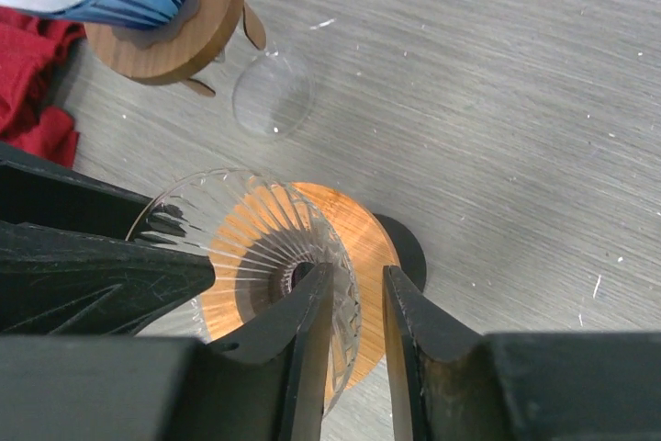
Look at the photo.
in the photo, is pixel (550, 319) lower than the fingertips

Yes.

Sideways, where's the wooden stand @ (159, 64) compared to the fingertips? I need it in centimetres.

Approximately 10.9 centimetres to the left.

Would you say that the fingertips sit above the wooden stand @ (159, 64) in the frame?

No.

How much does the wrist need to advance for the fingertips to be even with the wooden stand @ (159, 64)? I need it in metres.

About 0.124 metres along the axis.

